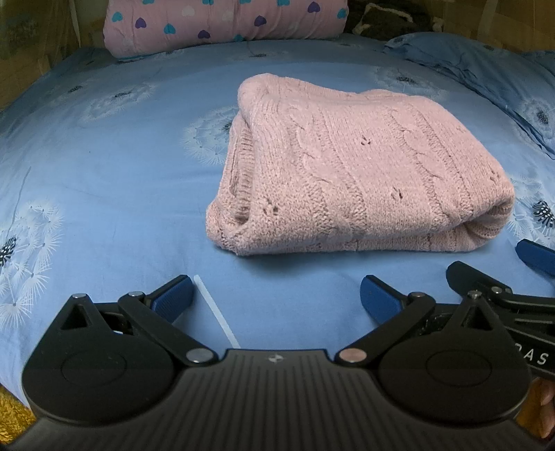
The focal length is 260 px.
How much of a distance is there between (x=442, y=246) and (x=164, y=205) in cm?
21.2

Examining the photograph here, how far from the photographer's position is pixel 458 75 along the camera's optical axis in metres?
0.497

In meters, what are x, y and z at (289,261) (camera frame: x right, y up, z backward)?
(0.007, -0.026, -0.160)

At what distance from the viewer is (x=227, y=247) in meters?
0.162

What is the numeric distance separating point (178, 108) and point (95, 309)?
1.094 ft

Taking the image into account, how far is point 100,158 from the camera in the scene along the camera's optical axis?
0.257 meters

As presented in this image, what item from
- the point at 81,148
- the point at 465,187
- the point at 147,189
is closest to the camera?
the point at 465,187

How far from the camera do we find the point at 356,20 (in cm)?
90.3

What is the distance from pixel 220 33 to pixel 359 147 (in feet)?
2.646

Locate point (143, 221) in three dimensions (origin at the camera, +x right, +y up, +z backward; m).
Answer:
(-0.105, -0.002, -0.183)

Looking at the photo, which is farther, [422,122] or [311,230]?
[422,122]

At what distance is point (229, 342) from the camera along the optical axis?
124mm

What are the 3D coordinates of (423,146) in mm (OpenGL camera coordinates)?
(98, 49, -151)

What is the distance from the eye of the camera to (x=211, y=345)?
123 mm

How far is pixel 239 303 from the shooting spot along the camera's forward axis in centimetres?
14.1

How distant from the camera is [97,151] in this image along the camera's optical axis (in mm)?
268

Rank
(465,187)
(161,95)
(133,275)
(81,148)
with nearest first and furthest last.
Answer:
1. (465,187)
2. (133,275)
3. (81,148)
4. (161,95)

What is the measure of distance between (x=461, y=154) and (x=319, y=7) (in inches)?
31.87

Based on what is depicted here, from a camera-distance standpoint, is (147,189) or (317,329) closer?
(317,329)

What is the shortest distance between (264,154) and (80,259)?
0.161 m

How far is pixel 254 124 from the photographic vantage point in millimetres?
156

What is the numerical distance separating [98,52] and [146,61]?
0.810m

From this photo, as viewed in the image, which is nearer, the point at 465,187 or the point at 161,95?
the point at 465,187
